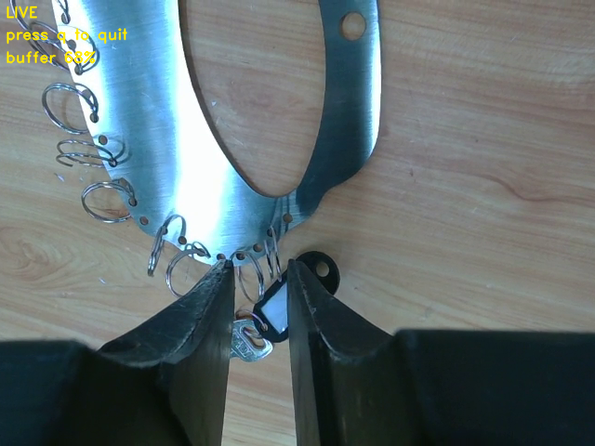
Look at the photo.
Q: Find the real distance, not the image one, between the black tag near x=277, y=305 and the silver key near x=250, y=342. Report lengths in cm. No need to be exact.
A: 3 cm
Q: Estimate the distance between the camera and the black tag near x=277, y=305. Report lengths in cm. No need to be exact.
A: 18 cm
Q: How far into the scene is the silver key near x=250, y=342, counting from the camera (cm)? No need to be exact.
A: 19 cm
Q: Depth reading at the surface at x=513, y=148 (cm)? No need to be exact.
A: 15 cm
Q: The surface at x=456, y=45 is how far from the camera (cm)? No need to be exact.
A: 14 cm
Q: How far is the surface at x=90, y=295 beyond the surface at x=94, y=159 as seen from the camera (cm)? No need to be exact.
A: 3 cm
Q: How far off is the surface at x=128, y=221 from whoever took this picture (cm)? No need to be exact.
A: 18 cm
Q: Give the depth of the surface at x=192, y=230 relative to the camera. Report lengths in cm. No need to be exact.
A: 17 cm
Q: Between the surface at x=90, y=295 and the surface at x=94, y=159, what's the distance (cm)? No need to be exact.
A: 7 cm
